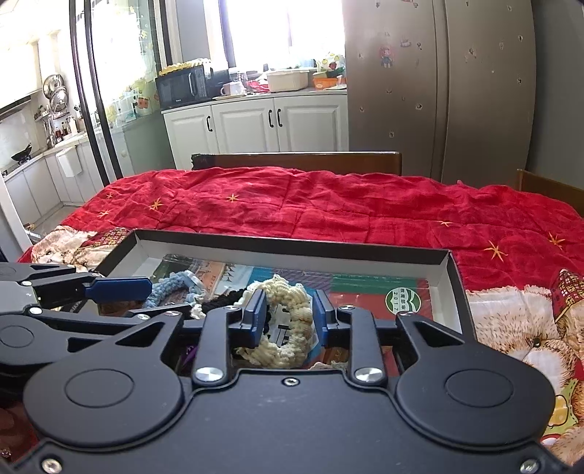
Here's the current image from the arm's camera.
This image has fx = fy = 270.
Give me the depth of the spot at pixel x=97, y=128.
Answer: Looks like 1.37 m.
Is the spot at pixel x=141, y=42 located more distant from the camera compared to the spot at pixel x=445, y=308? Answer yes or no.
Answer: Yes
What's the depth to the spot at pixel x=159, y=29?
Answer: It's 1.57 m away.
Distance of the spot at pixel x=141, y=42 relative to the spot at pixel x=132, y=158?
Answer: That's roughly 0.97 m.
Estimate the distance between the camera and the spot at pixel x=132, y=158.
Answer: Its depth is about 1.78 m.
How far is the spot at pixel x=204, y=54 from where the picture was taken?
Answer: Roughly 1.77 m from the viewpoint.
